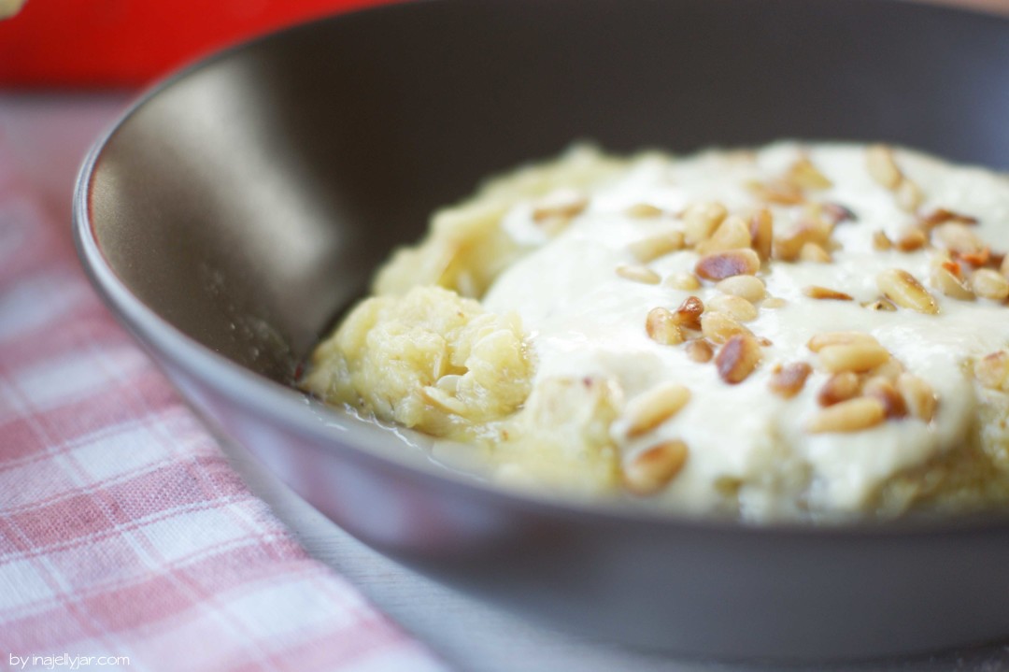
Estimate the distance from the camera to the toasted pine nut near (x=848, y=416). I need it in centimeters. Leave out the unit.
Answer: 24.3
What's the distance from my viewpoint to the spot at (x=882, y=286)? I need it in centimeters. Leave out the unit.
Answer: 28.2
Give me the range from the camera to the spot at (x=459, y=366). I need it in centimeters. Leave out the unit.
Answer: 28.9
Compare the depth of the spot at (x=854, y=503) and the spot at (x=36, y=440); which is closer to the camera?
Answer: spot at (x=854, y=503)
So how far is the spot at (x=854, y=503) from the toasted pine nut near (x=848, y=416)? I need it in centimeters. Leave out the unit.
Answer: 1.4
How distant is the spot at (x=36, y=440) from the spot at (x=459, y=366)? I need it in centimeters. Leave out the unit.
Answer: 8.1
